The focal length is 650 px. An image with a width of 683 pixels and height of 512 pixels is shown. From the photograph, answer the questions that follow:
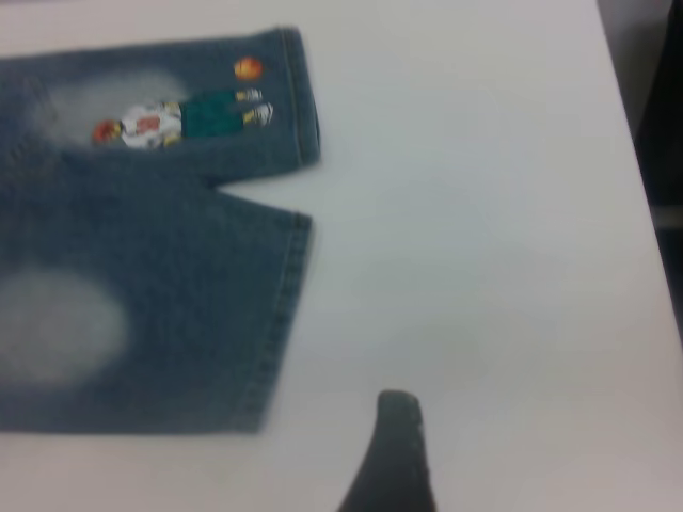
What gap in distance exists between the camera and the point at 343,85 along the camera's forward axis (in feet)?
2.066

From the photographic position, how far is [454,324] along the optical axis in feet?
1.578

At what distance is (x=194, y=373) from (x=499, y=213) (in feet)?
0.891

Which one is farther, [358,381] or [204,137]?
[204,137]

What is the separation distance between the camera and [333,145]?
58.8cm

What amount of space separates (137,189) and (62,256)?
0.086 metres

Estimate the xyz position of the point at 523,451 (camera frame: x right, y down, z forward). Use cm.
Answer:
(12.3, 12.5, 42.8)

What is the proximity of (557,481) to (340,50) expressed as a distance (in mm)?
449

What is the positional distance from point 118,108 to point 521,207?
0.396 meters

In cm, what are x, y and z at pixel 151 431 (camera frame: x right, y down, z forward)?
(-13.0, 12.0, 46.1)

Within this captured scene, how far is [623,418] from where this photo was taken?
1.420 feet

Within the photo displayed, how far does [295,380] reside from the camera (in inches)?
18.54

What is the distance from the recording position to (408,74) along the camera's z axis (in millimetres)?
628

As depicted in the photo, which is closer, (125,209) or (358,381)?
(358,381)

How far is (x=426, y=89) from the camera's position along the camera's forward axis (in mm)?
615

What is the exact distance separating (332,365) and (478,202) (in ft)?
0.607

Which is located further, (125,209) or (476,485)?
(125,209)

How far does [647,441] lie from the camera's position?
1.391 feet

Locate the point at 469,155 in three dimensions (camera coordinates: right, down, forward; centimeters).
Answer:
(11.6, -9.3, 56.5)

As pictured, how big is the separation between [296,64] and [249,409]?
1.171ft

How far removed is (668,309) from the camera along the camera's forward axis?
47.0cm
